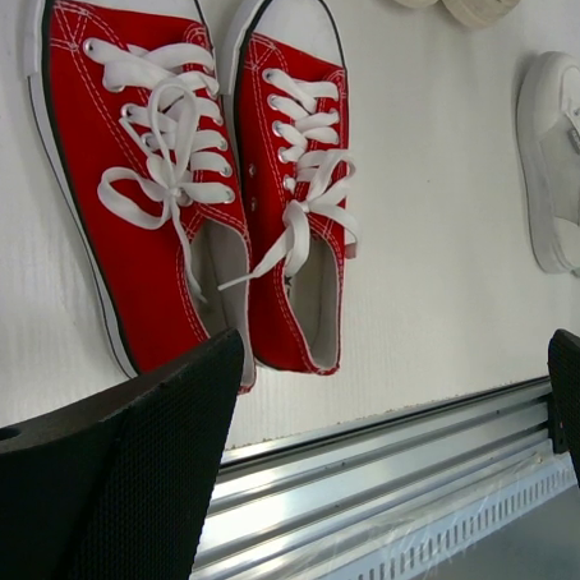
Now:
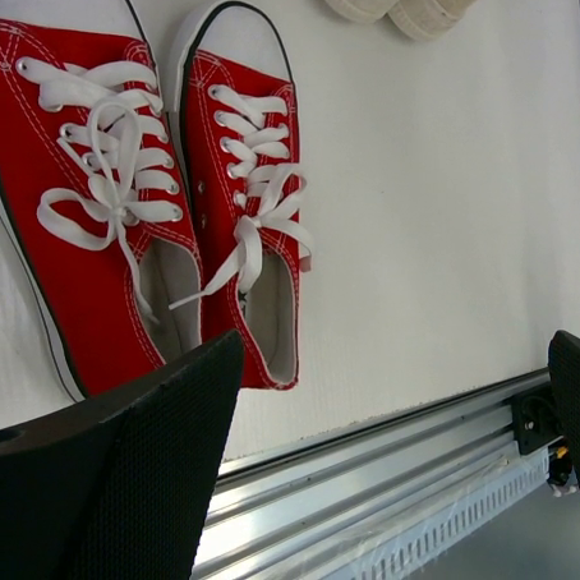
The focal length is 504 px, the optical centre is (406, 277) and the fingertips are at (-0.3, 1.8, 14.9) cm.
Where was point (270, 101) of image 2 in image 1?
[322, 86]
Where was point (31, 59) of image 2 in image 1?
[97, 40]
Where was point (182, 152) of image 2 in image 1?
[234, 135]
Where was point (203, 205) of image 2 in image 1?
[254, 188]
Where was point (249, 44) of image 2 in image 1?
[304, 27]
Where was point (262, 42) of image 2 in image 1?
[316, 26]
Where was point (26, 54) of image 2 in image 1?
[92, 35]
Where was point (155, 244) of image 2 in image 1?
[206, 225]
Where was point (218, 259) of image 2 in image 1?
[266, 242]
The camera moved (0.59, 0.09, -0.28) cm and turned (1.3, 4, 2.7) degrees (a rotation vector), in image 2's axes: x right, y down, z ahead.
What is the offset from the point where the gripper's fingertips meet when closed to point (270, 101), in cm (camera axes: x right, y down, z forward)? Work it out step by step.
Same point in image 1: (322, 86)
Lens distortion: small
Without the rotation = (322, 86) rotated by (-1.3, -4, -2.7) degrees = (277, 101)
Disparity in x = 277 - 270 = 7 px, too small to triangulate
Estimated depth ≈ 31.6 cm
Right of the camera = (x - centre x) × depth / focal length = (270 - 406) × 31.6 / 504 = -8.5 cm
Down from the camera = (y - centre y) × depth / focal length = (101 - 277) × 31.6 / 504 = -11.0 cm
Offset = (right, down, depth) - fingertips = (-8.5, -11.0, 31.6) - (-0.3, 1.8, 14.9) = (-8.2, -12.8, 16.7) cm
Is that point where the fingertips would close? no
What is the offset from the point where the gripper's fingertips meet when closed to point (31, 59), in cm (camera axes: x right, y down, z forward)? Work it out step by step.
Same point in image 1: (97, 40)
Lens distortion: small
Without the rotation = (97, 40) rotated by (-1.3, -4, -2.7) degrees = (39, 59)
Disparity in x = 39 - 31 = 8 px, too small to triangulate
Estimated depth ≈ 22.8 cm
Right of the camera ≈ -17.2 cm
Down from the camera ≈ -10.0 cm
Offset = (right, down, depth) - fingertips = (-17.2, -10.0, 22.8) - (-0.3, 1.8, 14.9) = (-16.9, -11.8, 7.9) cm
Is that point where the fingertips would close? no
